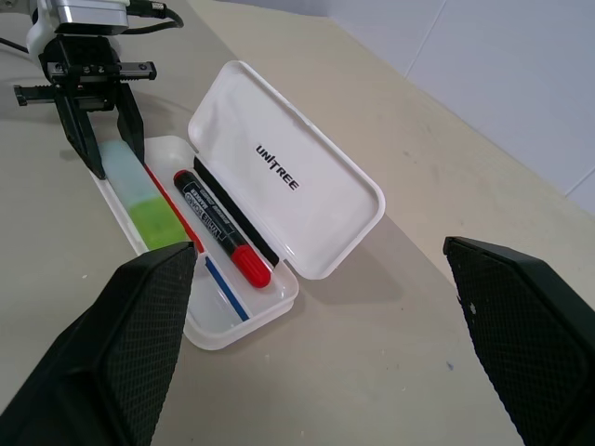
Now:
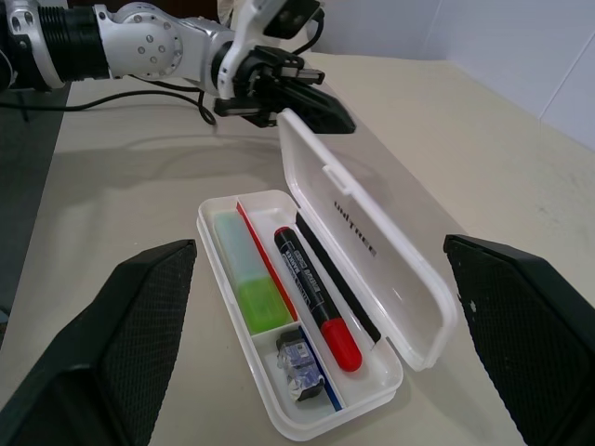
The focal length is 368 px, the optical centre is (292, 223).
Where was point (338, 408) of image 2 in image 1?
[246, 318]
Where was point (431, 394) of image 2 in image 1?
[322, 301]
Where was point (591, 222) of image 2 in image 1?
[441, 163]
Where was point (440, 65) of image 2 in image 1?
[322, 22]
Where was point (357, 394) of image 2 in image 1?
[261, 307]
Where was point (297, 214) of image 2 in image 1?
[195, 159]
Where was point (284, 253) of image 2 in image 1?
[188, 191]
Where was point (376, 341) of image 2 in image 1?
[275, 264]
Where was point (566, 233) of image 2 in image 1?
[423, 172]
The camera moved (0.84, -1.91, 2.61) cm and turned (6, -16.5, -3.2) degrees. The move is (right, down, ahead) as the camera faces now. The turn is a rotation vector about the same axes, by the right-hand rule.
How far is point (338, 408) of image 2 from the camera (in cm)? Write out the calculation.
In image 1: (246, 318)
Lens distortion: small
Without the rotation = (246, 318) rotated by (-6, 16.5, 3.2) degrees = (346, 361)
Parallax in y = 361 - 408 = -47 px
Pixels from centre = 361 - 223 = 138 px
Depth = (focal length × move down - pixels from centre × move ahead) / parallax = (368 × (-1.91) - 138 × 2.61) / (-47) = (-702.88 - 360.18) / (-47) = -1063.06 / (-47) = 22.6 cm
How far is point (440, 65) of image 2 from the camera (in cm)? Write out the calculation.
In image 1: (322, 22)
Lens distortion: small
Without the rotation = (322, 22) rotated by (-6, 16.5, 3.2) degrees = (441, 63)
Parallax in y = 63 - 65 = -2 px, too small to triangulate
Estimated depth ≈ 85.0 cm
